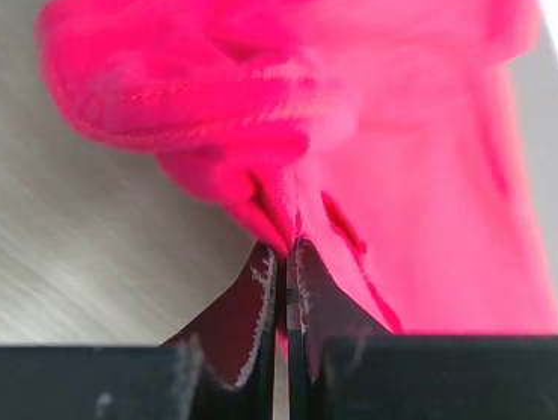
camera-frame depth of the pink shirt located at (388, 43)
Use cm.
That's 32.2cm.
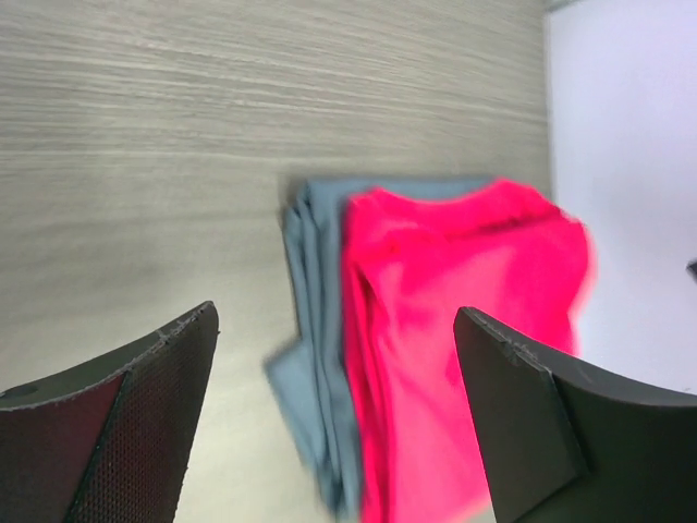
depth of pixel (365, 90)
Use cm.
That's 30.6cm.
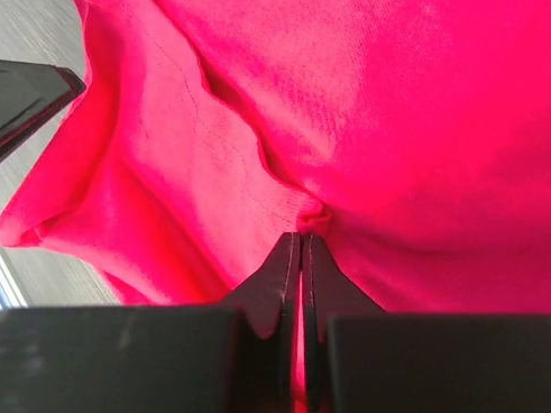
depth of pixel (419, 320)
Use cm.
That's 3.4cm.
